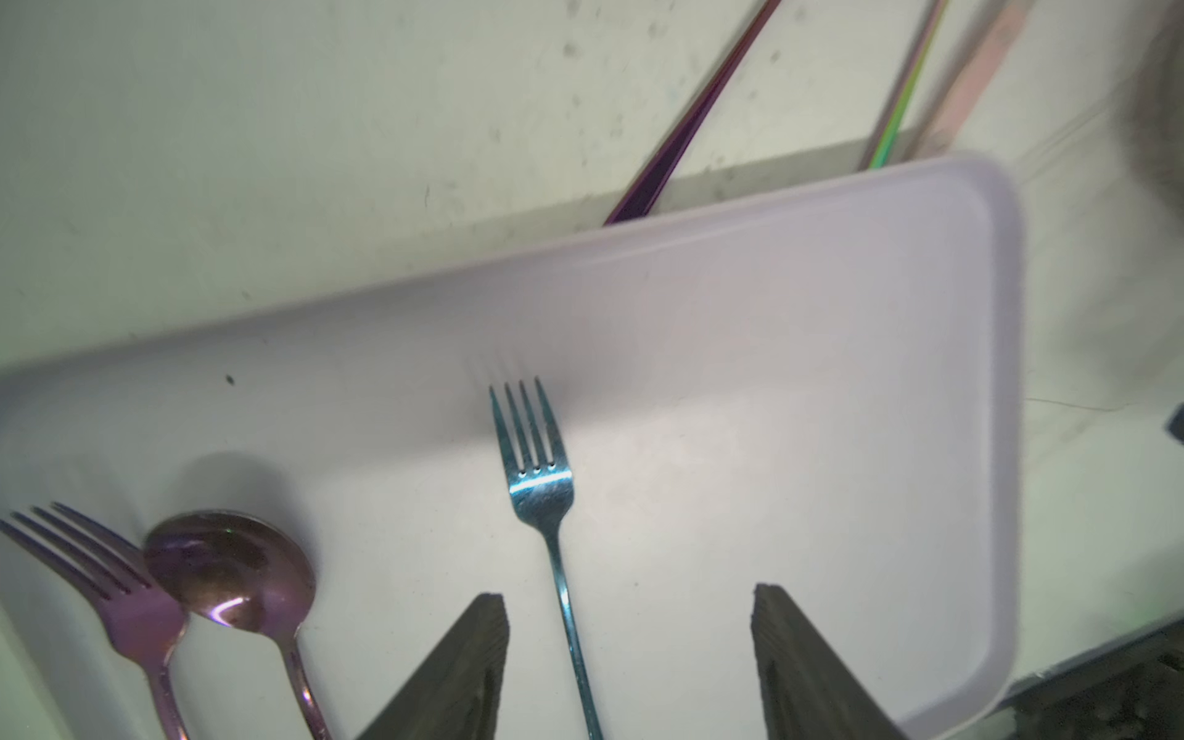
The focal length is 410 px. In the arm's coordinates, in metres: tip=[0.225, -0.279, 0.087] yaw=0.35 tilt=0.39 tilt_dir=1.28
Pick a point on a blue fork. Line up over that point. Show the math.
Blue fork: at (540, 481)
Where the gripper would land: (559, 484)
Offset right in the image ≈ -0.008 m
Offset up in the image ≈ 0.002 m
Image right, in the arm's axes = (cos(yaw), sin(yaw)) = (cos(0.35), sin(0.35)) = (0.939, 0.343)
Image up, in the arm's axes = (-sin(yaw), cos(yaw)) = (-0.343, 0.939)
Move = offset right · image right + offset up · image up = -0.008 · (0.939, 0.343) + 0.002 · (-0.343, 0.939) = (-0.008, -0.001) m
New position = tip + move = (0.225, -0.279) + (-0.008, -0.001) = (0.217, -0.280) m
Length of the move = √((-0.008)² + (-0.001)²) = 0.008 m
Lined up before the move (within 0.02 m)? 0.008 < 0.02, so yes
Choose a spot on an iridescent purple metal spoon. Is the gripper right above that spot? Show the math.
Iridescent purple metal spoon: at (219, 559)
Where the gripper would land: (559, 484)
Offset right in the image ≈ -0.106 m
Offset up in the image ≈ -0.008 m
Image right, in the arm's axes = (cos(yaw), sin(yaw)) = (cos(0.35), sin(0.35)) = (0.939, 0.343)
Image up, in the arm's axes = (-sin(yaw), cos(yaw)) = (-0.343, 0.939)
Move = offset right · image right + offset up · image up = -0.106 · (0.939, 0.343) + (-0.008) · (-0.343, 0.939) = (-0.097, -0.044) m
New position = tip + move = (0.225, -0.279) + (-0.097, -0.044) = (0.128, -0.323) m
Length of the move = √((-0.097)² + (-0.044)²) = 0.107 m
Lined up (within 0.02 m)? 0.107 ≥ 0.02, so no
